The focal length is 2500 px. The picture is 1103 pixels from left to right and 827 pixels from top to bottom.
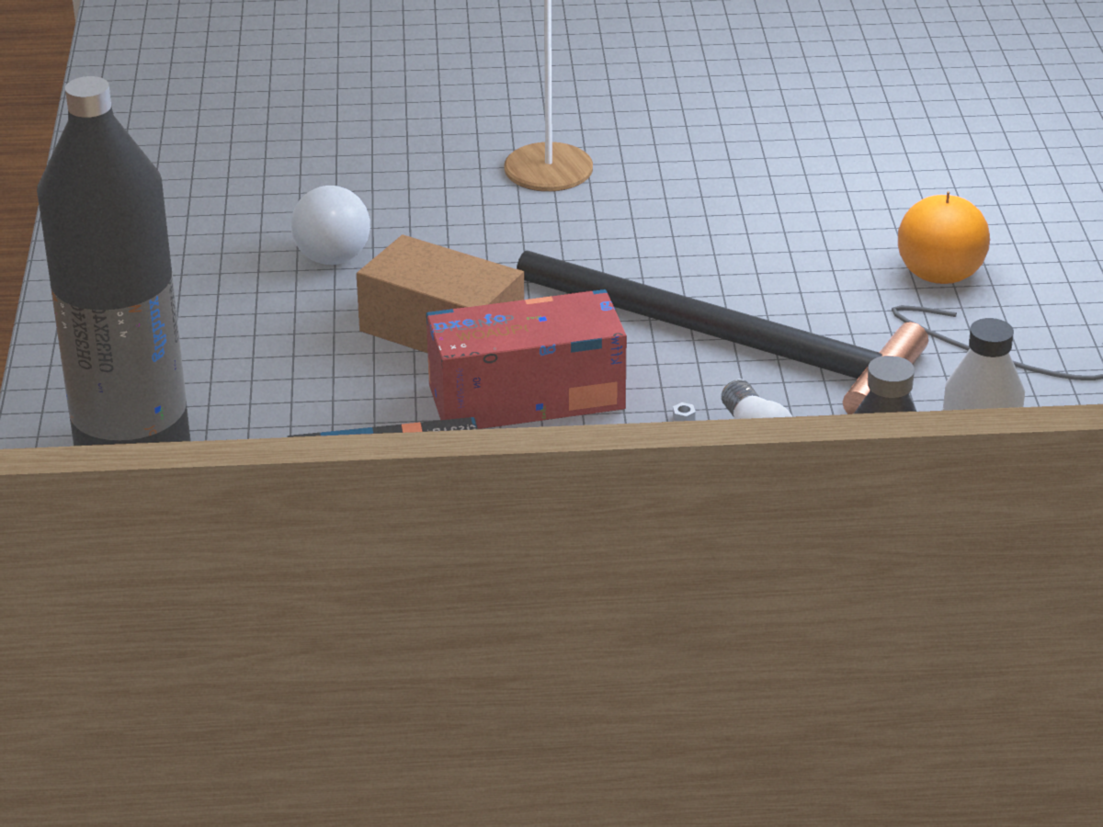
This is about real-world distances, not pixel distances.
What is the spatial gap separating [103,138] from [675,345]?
1.704 ft

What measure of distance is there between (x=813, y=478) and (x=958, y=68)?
1324 millimetres

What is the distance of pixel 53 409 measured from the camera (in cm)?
195.0

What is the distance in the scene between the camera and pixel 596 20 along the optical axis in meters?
2.49

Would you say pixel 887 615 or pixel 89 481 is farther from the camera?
pixel 887 615

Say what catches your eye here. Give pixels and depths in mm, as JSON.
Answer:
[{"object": "ball", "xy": [330, 225], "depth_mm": 2076}, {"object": "box", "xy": [528, 359], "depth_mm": 1897}]

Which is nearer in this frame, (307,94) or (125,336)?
(125,336)

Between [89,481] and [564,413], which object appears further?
[564,413]

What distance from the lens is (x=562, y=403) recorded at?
1.93 metres

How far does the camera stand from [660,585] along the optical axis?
1193 mm

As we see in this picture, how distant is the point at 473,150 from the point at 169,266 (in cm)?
53.2

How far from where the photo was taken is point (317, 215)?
207.7 centimetres

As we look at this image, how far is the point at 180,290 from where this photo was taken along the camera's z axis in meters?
2.09

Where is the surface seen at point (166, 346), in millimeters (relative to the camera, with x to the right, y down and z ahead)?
(-282, -49, 1827)

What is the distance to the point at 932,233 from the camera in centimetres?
204.7

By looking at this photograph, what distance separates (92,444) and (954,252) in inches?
28.17

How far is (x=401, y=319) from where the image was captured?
2005 millimetres

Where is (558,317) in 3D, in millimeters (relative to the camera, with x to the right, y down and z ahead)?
(5, -74, 1925)
